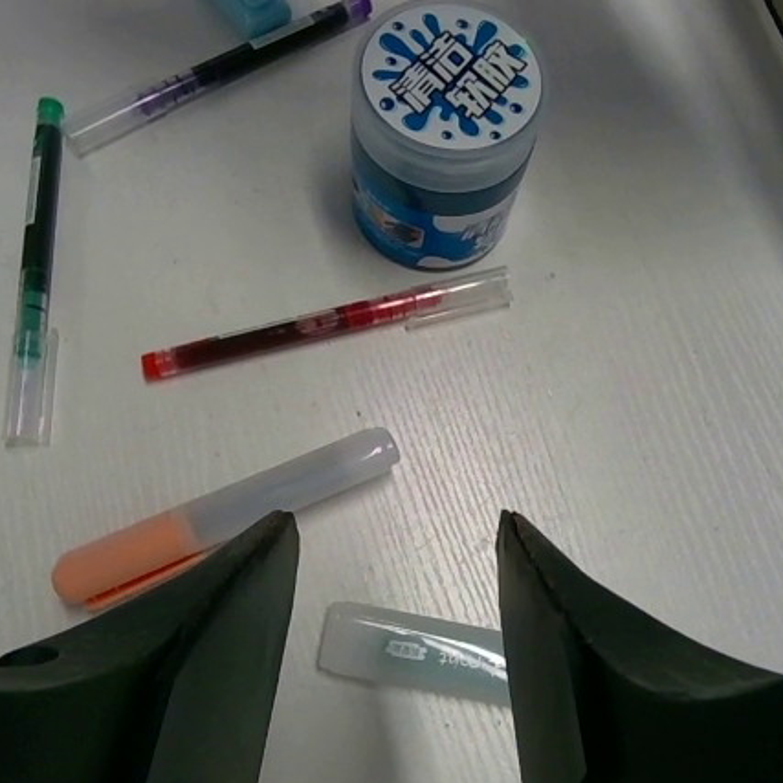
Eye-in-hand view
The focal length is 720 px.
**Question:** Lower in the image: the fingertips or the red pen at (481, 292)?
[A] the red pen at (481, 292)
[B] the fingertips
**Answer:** [B]

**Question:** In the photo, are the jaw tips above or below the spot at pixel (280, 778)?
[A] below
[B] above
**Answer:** [B]

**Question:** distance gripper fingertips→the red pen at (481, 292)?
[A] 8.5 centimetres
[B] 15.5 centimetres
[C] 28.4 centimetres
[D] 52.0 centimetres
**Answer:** [B]

